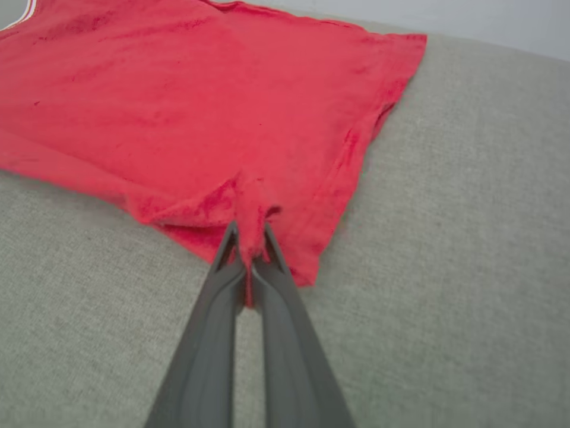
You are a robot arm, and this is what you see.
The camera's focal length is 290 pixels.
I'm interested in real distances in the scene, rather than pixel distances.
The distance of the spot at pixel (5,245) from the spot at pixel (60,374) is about 9.2 cm.
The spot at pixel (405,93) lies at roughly 24.2 cm from the camera.
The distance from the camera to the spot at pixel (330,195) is 18.0 cm.
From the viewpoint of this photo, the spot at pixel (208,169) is 18.6 cm away.
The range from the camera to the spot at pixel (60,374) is 13.0 cm.
